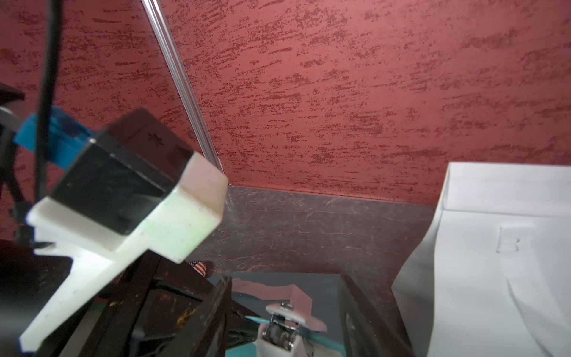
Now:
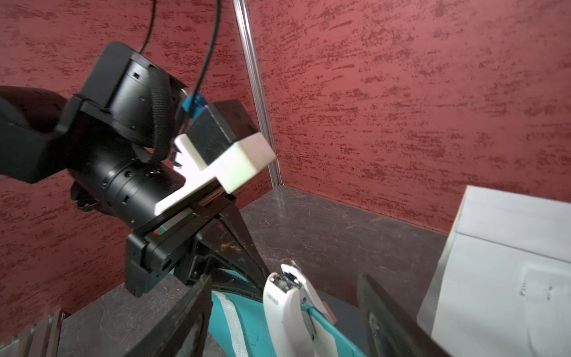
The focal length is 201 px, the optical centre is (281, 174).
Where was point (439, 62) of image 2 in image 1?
[372, 44]
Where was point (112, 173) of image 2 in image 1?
out of view
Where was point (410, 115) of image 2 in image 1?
[350, 97]
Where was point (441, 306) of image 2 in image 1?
[437, 280]
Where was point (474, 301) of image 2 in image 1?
[464, 270]
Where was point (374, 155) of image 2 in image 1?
[321, 140]
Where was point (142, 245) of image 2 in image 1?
moved
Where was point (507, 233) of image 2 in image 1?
[485, 201]
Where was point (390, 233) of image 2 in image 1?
[346, 212]
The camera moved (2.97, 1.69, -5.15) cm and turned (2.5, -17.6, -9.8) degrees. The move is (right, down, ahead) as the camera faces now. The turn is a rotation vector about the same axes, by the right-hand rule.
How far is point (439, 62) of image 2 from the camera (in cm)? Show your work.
Match in image 1: (372, 44)
Lens distortion: small, but non-square pixels can throw off triangulation
Depth by eye ≈ 38.2 cm
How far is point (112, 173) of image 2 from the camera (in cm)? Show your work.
Match in image 1: out of view, so can't triangulate
Depth by eye ≈ 16.7 cm
